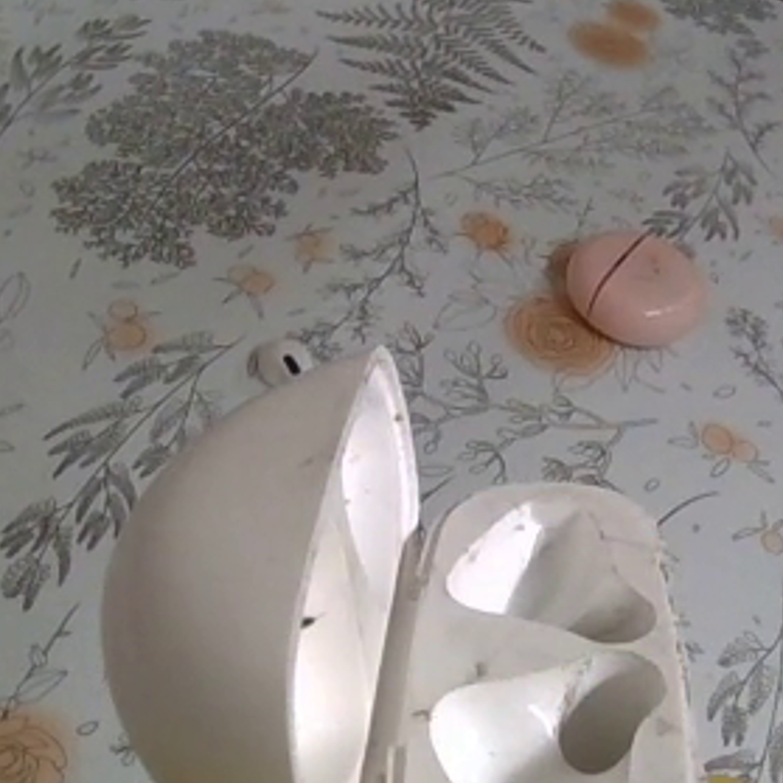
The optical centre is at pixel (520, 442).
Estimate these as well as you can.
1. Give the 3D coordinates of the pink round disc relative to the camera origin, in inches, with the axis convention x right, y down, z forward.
(1.5, -2.1, 14.9)
